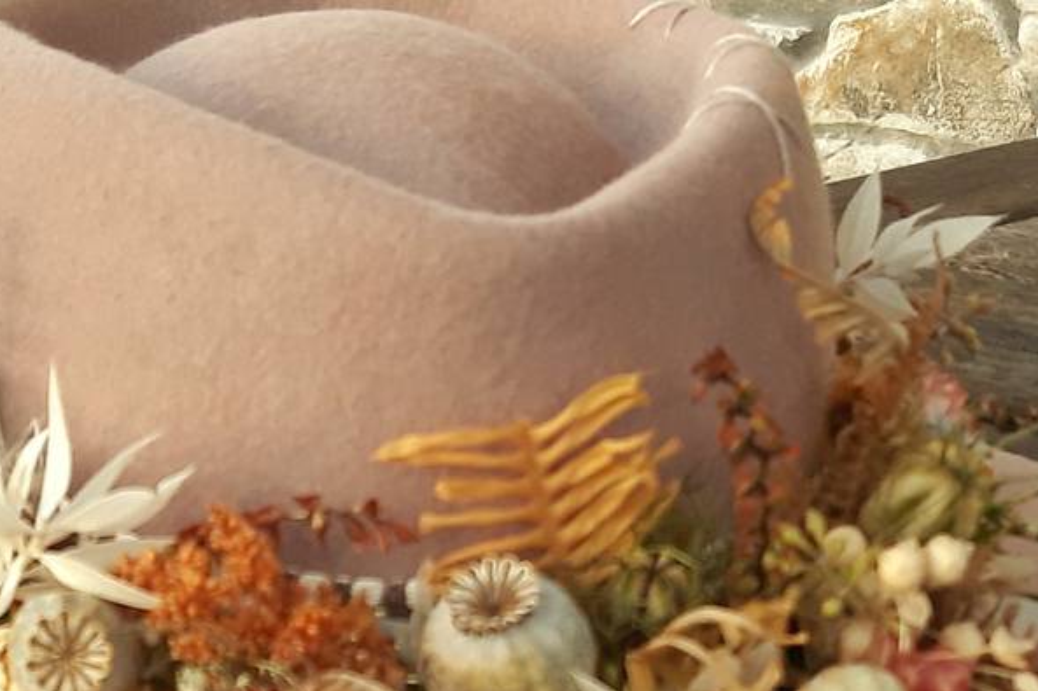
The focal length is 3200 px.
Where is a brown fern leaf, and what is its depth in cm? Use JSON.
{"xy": [548, 483], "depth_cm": 59.8}
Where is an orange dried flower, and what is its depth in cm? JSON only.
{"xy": [256, 607], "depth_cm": 58.3}
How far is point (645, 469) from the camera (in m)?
0.60
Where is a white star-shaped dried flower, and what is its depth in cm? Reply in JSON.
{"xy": [30, 527], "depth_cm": 60.8}
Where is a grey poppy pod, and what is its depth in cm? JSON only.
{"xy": [506, 651], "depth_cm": 57.6}
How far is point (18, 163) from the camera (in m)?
0.63
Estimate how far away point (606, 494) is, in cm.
59.7
